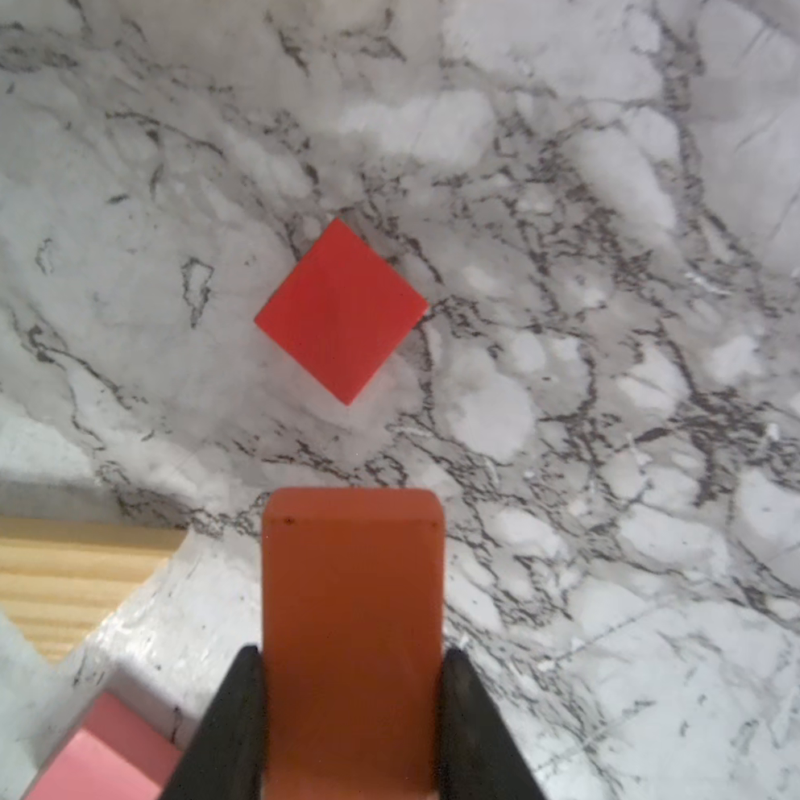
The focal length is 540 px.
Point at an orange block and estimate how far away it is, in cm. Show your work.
Position in the image: (350, 544)
Opposite edges: (264, 664), (440, 664)
Span in the image = 440 - 264 = 176 px
Physical span ≈ 2.8 cm
Distance = focal length × physical span / span in the image = 540 × 2.8 / 176 = 8.6 cm
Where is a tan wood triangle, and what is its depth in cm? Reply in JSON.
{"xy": [60, 570], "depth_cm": 12.7}
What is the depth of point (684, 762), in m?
0.154
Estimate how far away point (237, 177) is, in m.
0.138
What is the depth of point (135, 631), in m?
0.143
